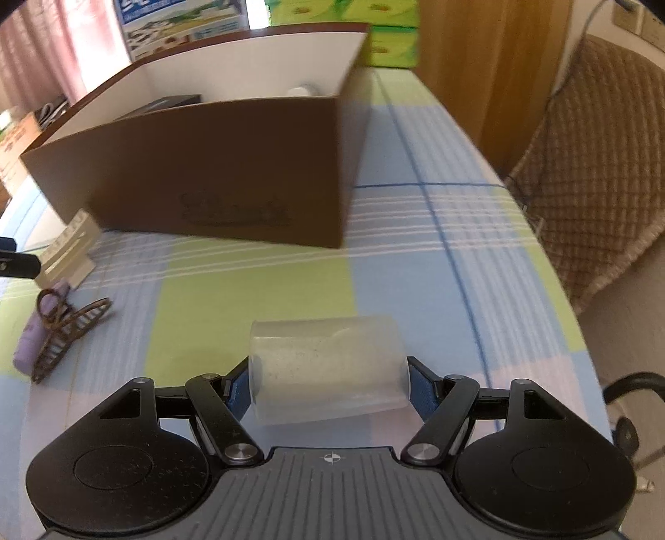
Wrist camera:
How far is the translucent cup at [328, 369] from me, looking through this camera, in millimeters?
123 millimeters.

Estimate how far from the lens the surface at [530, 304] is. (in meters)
0.197 meters.

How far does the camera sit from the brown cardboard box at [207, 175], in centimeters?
18.7 centimeters.

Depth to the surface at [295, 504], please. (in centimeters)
4.3 centimeters.

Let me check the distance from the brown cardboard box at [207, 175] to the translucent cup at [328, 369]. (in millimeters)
150 millimeters.

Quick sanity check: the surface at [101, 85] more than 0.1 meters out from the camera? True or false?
True.

